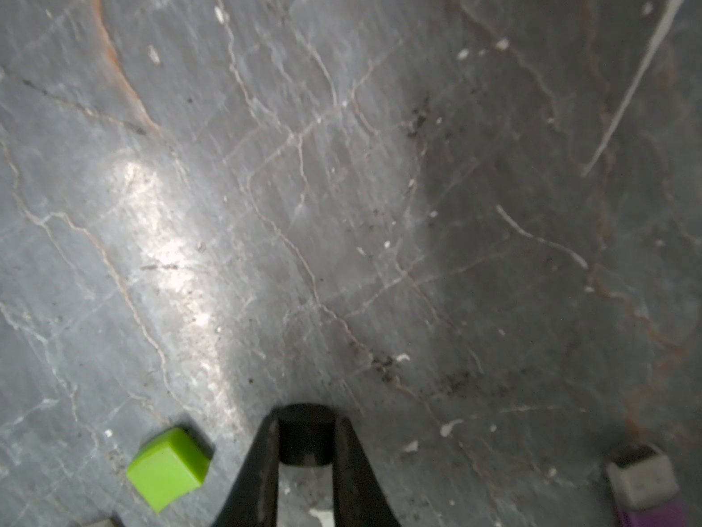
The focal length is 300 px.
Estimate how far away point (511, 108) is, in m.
0.077
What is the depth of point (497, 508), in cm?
10.4
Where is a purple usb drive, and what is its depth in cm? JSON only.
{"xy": [644, 487], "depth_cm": 9.5}
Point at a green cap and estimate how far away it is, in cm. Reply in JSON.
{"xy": [166, 472], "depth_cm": 9.1}
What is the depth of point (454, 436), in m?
0.098
